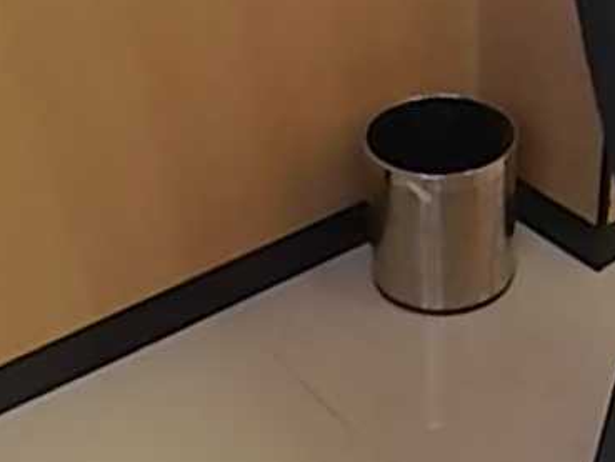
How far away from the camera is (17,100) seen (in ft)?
4.996

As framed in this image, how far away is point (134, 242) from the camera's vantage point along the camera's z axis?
65.00 inches

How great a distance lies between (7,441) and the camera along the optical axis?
5.102 feet

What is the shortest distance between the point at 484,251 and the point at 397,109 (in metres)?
0.255

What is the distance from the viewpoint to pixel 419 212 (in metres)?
1.553

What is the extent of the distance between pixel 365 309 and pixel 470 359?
19.4 cm

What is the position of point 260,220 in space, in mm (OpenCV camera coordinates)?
(-70, -13, 1689)

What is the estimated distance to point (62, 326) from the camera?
5.268 feet

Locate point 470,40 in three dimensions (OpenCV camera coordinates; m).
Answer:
(0.251, -0.288, 1.683)

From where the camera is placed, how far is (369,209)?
5.601 ft

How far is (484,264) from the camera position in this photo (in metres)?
1.627

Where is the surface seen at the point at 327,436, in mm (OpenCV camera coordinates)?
(28, 286, 1504)

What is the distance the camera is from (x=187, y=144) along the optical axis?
166.2 centimetres

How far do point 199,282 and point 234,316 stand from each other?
0.074 metres

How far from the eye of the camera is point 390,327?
180.3cm

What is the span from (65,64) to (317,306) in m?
0.582

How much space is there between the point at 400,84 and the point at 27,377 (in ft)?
2.297

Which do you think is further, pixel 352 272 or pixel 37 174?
pixel 352 272

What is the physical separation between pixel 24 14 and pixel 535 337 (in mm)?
874
